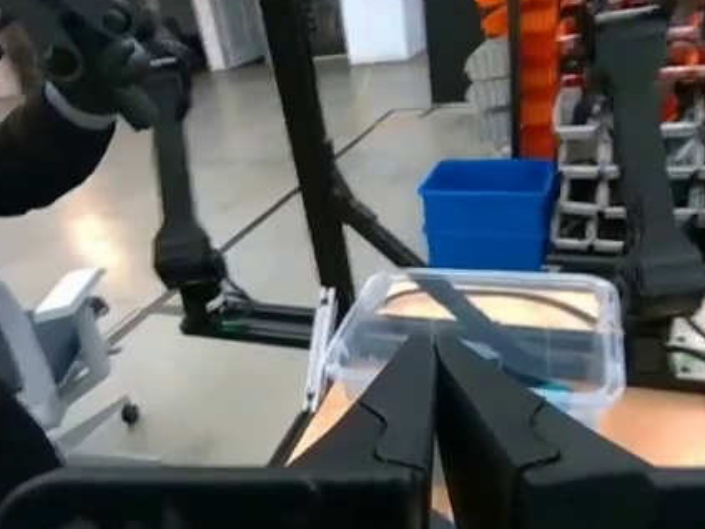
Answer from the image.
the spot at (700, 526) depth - 3 centimeters
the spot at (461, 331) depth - 59 centimeters
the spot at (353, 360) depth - 50 centimeters
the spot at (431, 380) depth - 8 centimeters
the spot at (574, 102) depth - 210 centimeters
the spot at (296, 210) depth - 341 centimeters
